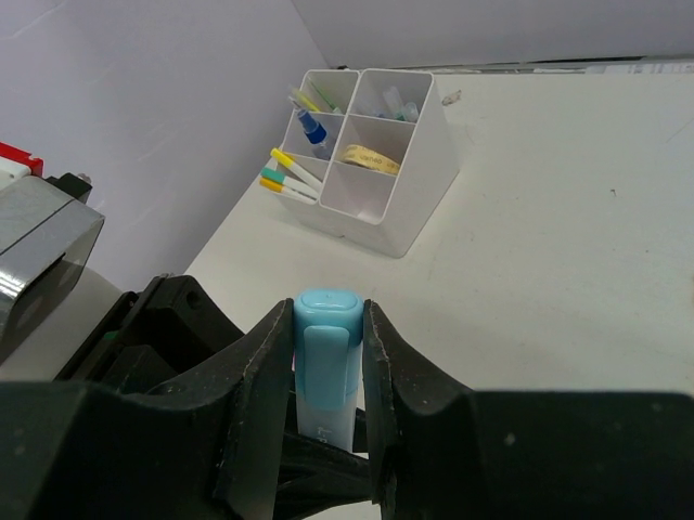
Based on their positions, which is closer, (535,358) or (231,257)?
(535,358)

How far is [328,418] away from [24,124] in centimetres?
55.3

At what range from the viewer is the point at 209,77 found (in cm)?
64.6

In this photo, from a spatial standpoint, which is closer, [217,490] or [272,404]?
[217,490]

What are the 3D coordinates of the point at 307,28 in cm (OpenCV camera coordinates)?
(-7.1, -42.4, 75.1)

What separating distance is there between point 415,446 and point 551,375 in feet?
1.145

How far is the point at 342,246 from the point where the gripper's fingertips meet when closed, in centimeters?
38.9

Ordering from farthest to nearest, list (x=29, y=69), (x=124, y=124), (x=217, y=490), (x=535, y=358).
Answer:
1. (x=124, y=124)
2. (x=29, y=69)
3. (x=535, y=358)
4. (x=217, y=490)

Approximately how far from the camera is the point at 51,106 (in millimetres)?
511

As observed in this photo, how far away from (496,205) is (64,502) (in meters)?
0.479

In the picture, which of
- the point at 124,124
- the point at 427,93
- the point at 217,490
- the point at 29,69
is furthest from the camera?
the point at 124,124

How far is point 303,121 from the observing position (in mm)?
491

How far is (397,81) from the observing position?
449 mm

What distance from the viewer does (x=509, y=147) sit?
1.643 feet

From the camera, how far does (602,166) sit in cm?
43.3

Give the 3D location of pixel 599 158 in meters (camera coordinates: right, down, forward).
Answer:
(0.263, -0.112, 0.439)

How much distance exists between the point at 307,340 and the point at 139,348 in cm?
5.8

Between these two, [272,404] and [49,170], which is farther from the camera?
[49,170]

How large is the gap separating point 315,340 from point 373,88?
0.408m

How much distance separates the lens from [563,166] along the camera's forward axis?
1.488 ft

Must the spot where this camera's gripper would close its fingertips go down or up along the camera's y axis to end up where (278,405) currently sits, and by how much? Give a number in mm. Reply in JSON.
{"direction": "down", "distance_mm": 17}

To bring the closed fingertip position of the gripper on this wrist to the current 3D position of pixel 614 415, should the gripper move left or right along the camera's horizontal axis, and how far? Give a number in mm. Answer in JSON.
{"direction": "right", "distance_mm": 27}

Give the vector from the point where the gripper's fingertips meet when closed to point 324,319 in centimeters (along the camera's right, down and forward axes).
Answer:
(-0.1, 0.0, -1.6)

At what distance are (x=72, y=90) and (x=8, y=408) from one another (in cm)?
62.5

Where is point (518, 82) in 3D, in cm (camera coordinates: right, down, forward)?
(22.4, -24.0, 55.0)

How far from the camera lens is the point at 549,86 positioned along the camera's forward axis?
524 mm

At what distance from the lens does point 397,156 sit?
47.8cm
